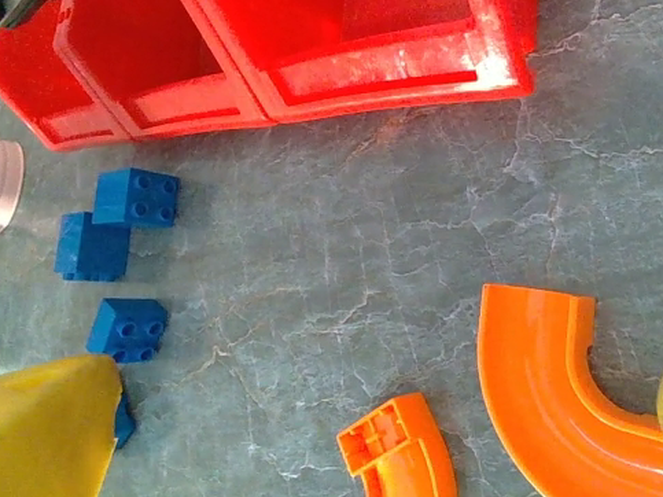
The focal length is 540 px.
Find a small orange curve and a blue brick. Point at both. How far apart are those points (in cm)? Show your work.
Small orange curve: at (393, 448), depth ~ 19.2 cm
Blue brick: at (133, 198), depth ~ 30.9 cm
Offset in the image plane ~ 17.2 cm
Depth offset = 30.9 - 19.2 = 11.7 cm
Straight-line distance = sqrt(offset in the image plane**2 + depth offset**2) = sqrt(17.2**2 + 11.7**2) = 20.8 cm
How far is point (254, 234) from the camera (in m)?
0.281
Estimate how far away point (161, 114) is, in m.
0.293
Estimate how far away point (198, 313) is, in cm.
29.8
